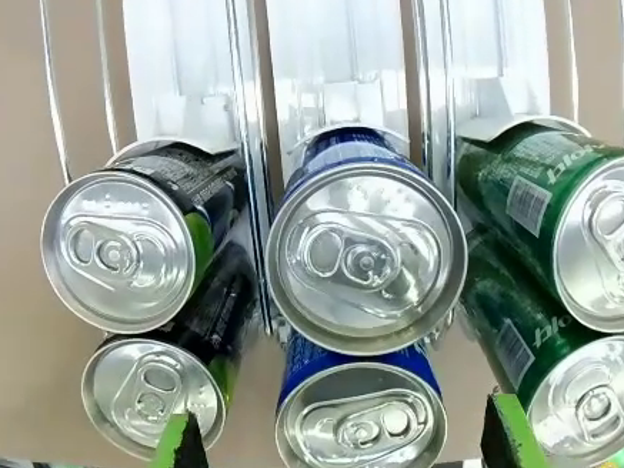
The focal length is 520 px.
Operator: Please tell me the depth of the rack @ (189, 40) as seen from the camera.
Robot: 242 mm
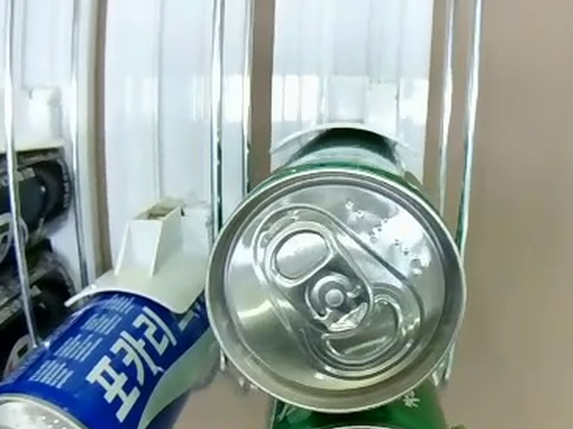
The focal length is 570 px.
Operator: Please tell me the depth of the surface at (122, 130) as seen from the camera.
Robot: 247 mm
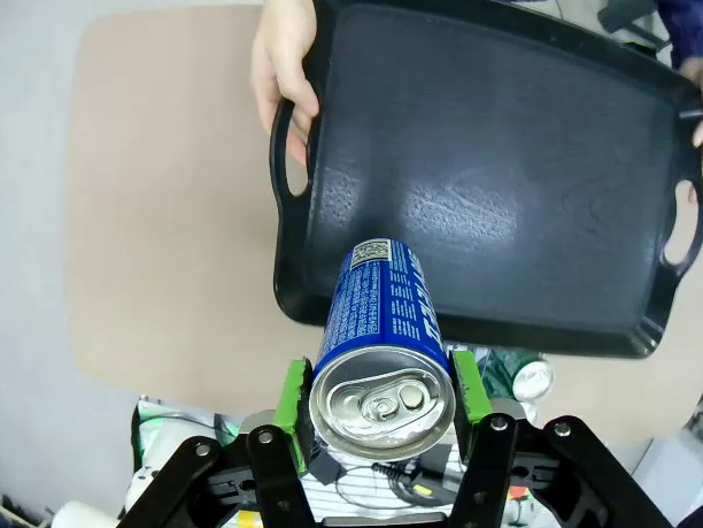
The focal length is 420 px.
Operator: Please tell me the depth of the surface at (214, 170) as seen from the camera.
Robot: 519 mm
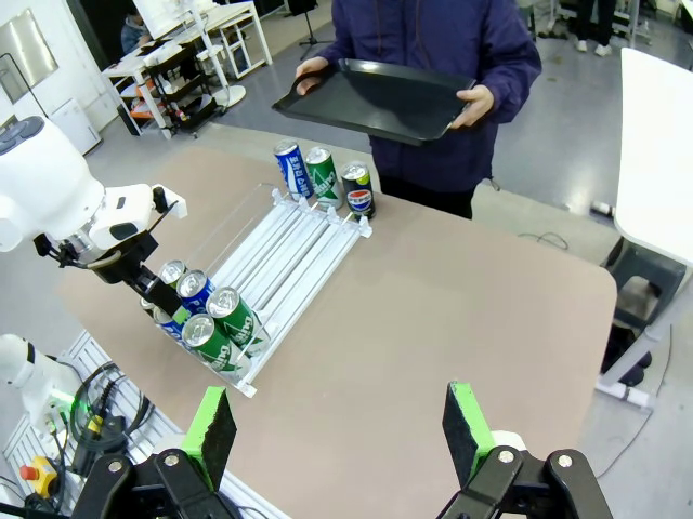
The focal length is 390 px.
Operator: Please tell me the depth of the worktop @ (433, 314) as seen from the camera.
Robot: 623 mm
